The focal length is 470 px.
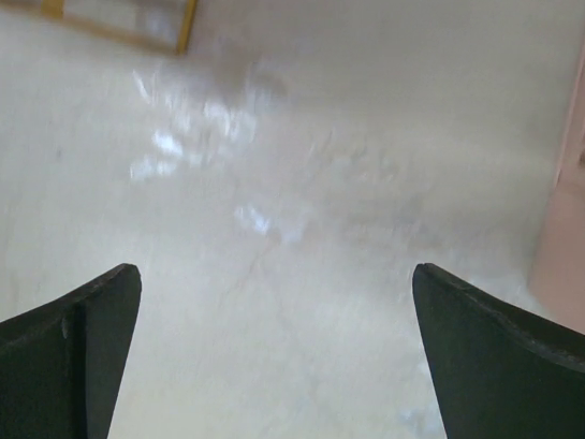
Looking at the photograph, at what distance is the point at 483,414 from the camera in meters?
0.10

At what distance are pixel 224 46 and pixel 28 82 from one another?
0.14 meters

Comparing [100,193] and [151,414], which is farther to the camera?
[151,414]

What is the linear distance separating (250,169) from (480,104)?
138 millimetres

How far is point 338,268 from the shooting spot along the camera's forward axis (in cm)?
29.5

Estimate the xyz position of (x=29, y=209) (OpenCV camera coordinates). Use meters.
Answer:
(-0.183, -0.007, 0.319)

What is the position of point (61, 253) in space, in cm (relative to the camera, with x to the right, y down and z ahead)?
(-16.2, 2.4, 32.2)

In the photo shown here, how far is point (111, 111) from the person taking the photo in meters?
0.29

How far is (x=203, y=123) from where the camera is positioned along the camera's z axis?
0.29m

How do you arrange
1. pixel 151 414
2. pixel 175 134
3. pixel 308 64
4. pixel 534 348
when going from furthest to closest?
1. pixel 151 414
2. pixel 175 134
3. pixel 308 64
4. pixel 534 348

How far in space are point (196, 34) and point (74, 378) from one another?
0.751 feet

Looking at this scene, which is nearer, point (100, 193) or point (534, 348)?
point (534, 348)

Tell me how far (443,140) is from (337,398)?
18.2cm

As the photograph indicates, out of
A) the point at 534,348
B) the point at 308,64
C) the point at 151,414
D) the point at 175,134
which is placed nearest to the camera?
the point at 534,348

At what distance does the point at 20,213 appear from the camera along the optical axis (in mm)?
320

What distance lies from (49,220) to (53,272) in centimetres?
3.8

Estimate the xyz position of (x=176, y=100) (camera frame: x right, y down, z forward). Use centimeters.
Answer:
(-7.2, -7.4, 28.7)

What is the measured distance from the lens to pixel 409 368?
0.992ft

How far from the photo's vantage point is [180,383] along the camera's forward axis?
0.33 metres

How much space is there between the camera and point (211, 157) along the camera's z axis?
292 millimetres

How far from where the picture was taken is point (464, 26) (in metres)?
0.26

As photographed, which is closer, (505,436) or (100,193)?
(505,436)

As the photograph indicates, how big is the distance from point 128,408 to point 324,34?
29.3cm
